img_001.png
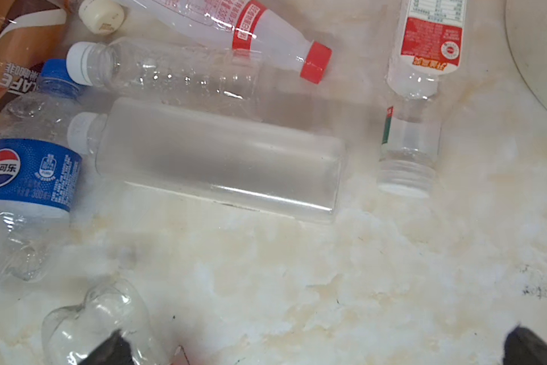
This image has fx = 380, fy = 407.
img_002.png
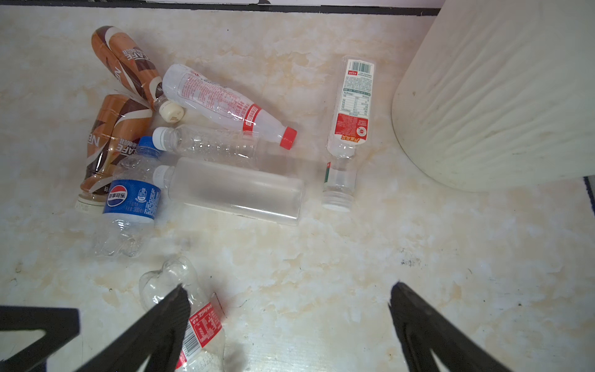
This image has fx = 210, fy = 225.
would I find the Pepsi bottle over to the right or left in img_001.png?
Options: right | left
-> left
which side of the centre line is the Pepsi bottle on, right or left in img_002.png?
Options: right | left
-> left
